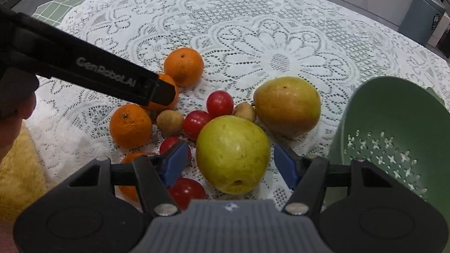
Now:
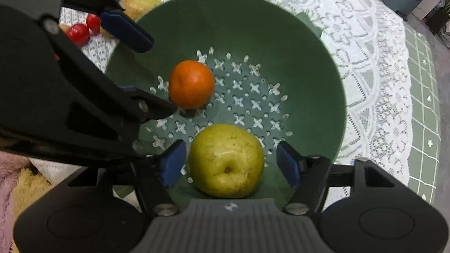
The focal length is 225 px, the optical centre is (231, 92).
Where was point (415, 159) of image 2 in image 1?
out of view
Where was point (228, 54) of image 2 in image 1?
[368, 132]
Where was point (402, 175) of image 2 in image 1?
out of view
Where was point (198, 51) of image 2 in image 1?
[348, 134]
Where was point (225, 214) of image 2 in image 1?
on the gripper
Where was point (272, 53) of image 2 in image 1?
[406, 125]
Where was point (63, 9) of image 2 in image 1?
hidden
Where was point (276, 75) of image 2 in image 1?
[406, 143]
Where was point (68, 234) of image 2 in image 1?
on the gripper
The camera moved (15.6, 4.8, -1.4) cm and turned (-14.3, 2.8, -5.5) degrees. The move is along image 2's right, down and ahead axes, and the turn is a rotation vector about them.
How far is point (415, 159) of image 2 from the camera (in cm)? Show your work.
Same point in image 1: out of view, so can't triangulate
Depth ~ 25.2 cm
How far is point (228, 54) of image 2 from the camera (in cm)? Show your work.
Same point in image 1: (368, 132)
Lens distortion: too large to triangulate
Depth ~ 26.1 cm
